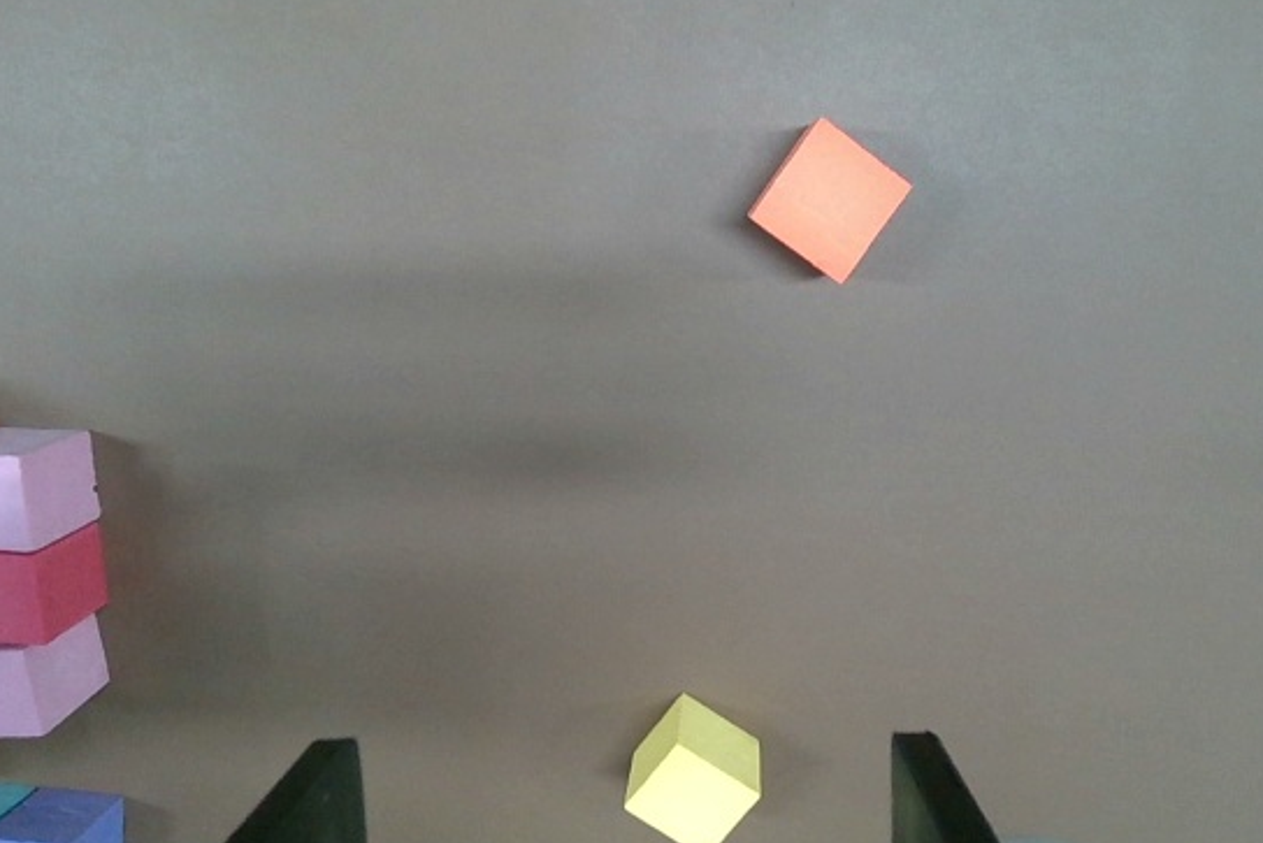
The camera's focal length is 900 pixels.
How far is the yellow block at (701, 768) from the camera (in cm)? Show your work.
Physical size ≈ 8.0 cm
Opposite edges: (661, 830), (731, 723)
Size in pixels = √((731 − 661)² + (830 − 723)²) = 128 px
Depth = focal length × physical size ÷ size in pixels = 900 × 8.0 ÷ 128 = 56.2 cm
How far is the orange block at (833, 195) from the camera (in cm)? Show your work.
Physical size ≈ 6.0 cm
Opposite edges: (795, 249), (865, 151)
Size in pixels = √((865 − 795)² + (249 − 151)²) = 120 px
Depth = focal length × physical size ÷ size in pixels = 900 × 6.0 ÷ 120 = 45.0 cm
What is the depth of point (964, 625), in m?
0.582
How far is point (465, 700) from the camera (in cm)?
61.2
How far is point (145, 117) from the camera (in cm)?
52.3
